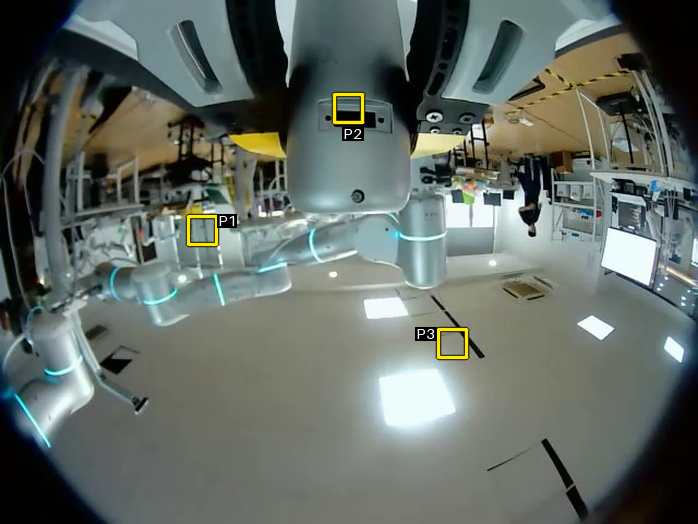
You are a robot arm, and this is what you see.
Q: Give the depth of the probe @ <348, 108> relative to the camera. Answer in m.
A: 0.07
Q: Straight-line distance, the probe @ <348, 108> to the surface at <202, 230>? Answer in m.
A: 5.16
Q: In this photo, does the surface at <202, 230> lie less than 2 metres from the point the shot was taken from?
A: No.
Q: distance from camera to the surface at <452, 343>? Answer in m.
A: 2.36
